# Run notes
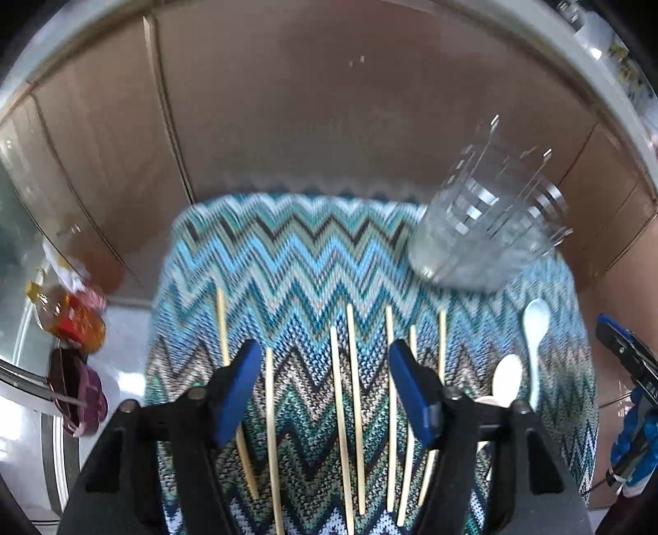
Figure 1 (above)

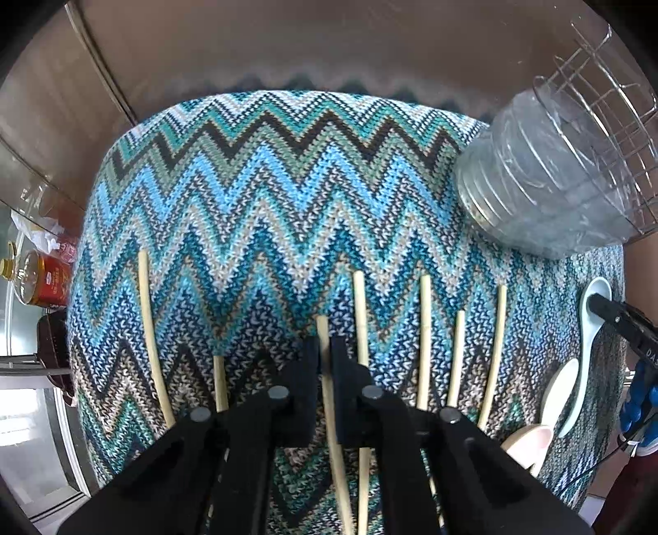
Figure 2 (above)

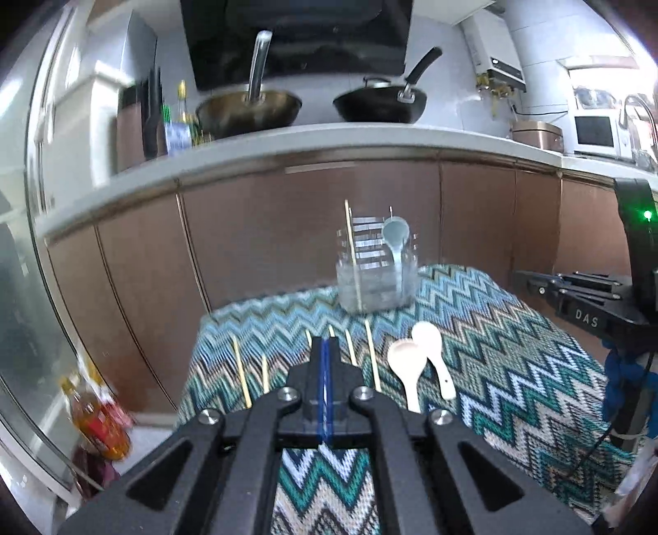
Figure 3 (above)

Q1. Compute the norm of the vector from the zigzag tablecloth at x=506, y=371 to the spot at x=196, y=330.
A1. approx 627 mm

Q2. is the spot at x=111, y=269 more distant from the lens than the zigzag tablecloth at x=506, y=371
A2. yes

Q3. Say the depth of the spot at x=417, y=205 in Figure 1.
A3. That's 323 mm.

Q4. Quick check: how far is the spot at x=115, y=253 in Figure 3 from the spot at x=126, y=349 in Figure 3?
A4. Approximately 286 mm.

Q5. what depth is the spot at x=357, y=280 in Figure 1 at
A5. It's roughly 254 mm from the lens.

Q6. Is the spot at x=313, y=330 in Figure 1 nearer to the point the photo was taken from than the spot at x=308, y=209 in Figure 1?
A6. yes

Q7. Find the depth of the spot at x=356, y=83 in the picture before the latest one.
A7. Maybe 164 mm.

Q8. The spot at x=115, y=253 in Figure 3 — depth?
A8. Looks like 441 mm.

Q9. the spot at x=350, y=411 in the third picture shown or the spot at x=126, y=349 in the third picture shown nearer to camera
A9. The spot at x=350, y=411 in the third picture shown sits closer.

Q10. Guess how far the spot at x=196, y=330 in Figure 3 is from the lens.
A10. Approximately 549 mm.

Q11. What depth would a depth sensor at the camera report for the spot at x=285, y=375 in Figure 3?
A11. Maybe 320 mm.

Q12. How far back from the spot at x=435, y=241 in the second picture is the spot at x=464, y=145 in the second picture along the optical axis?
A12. About 22 mm further away.

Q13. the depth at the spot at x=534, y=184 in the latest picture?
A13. Depth: 559 mm.

